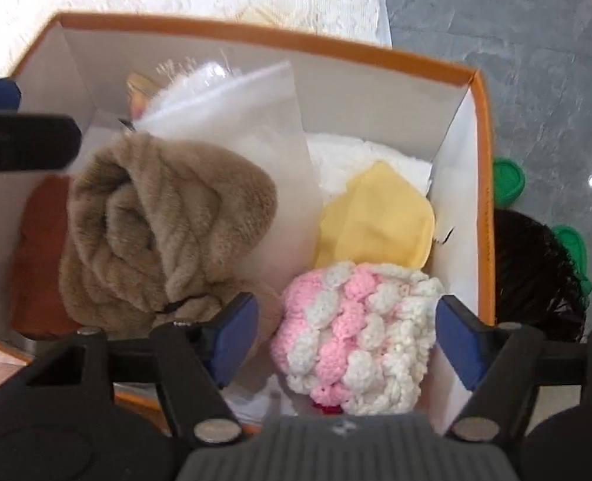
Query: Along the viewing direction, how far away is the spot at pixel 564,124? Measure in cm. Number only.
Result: 94.0
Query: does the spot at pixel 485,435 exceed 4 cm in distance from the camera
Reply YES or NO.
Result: YES
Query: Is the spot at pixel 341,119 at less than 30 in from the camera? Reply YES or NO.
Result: YES
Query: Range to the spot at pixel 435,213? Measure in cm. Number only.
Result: 29.9
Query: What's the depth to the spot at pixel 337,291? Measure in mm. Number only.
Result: 238
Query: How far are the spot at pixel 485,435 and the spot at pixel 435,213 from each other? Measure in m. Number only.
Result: 0.259
